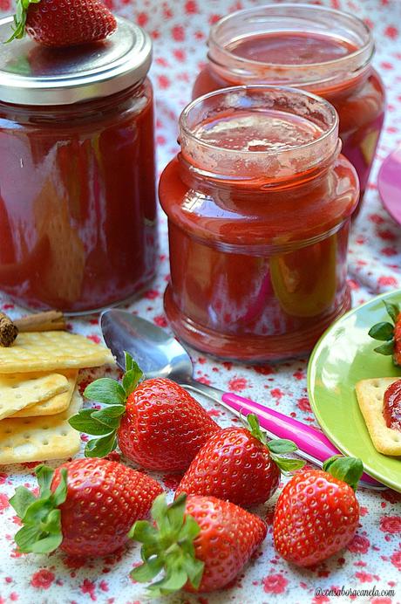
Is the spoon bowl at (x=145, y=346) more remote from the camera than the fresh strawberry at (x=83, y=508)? yes
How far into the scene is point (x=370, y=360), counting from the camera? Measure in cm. approximately 53.3 cm
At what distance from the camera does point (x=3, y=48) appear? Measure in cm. approximately 54.0 cm
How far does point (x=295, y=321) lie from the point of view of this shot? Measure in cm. approximately 54.8 cm
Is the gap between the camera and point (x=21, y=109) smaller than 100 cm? yes
